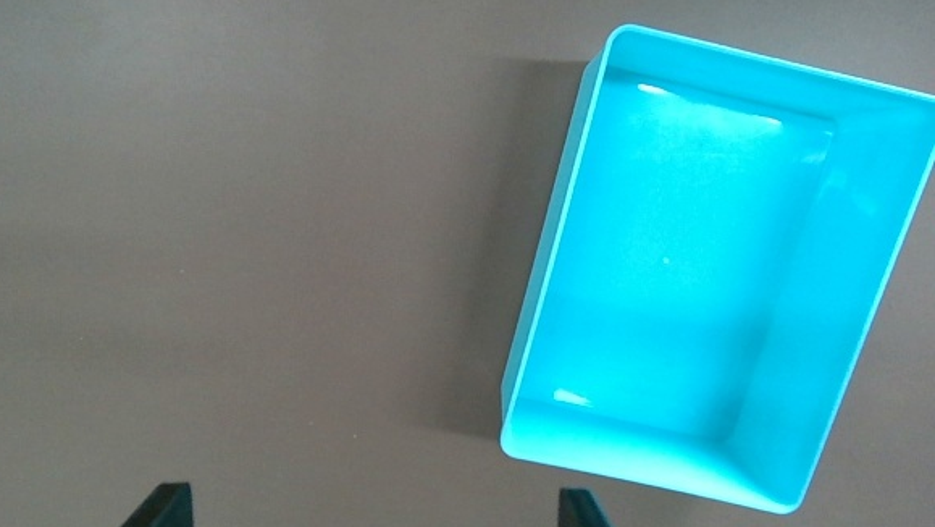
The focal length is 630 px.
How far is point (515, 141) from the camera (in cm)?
52.6
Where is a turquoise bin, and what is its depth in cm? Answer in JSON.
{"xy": [735, 198], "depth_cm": 53.4}
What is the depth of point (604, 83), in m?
0.52
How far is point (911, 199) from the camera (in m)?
0.43
